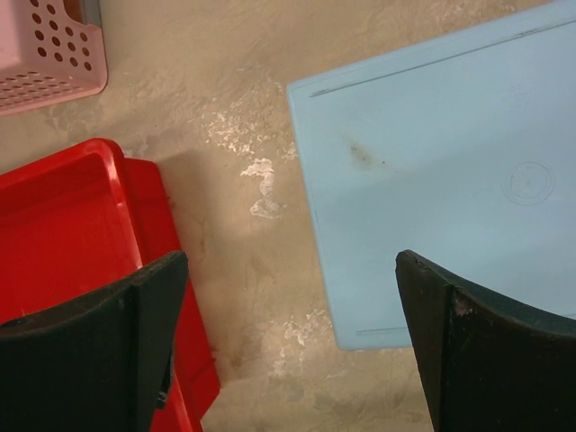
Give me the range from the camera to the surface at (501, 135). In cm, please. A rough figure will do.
Approximately 20 centimeters
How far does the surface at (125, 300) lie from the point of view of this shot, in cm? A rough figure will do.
Approximately 10 centimeters
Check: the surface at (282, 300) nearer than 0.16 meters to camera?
No
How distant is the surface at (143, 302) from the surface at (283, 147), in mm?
Approximately 243 millimeters
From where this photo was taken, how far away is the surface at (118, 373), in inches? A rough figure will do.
Approximately 4 inches
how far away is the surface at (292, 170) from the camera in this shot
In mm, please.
Approximately 330 millimeters
